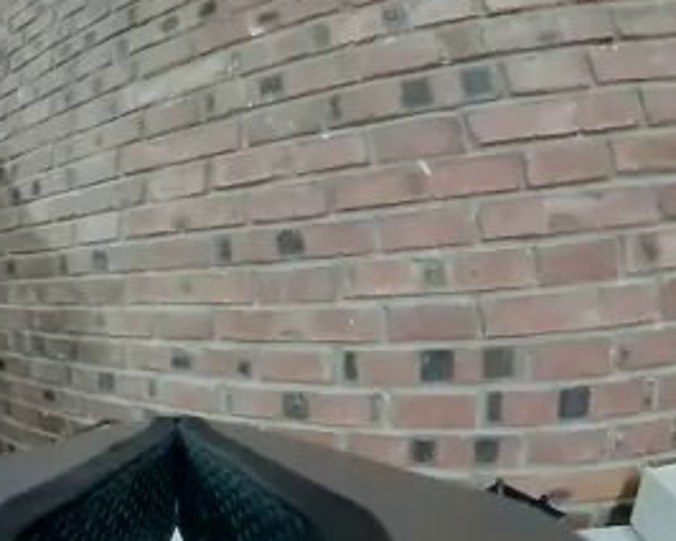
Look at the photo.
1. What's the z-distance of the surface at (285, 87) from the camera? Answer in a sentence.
The surface at (285, 87) appears at a camera distance of 0.536 metres.
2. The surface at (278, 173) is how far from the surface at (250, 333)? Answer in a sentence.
The surface at (278, 173) lies at a distance from the surface at (250, 333) of about 0.240 metres.
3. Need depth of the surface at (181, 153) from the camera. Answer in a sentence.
The picture puts the surface at (181, 153) at a depth of 0.568 metres.
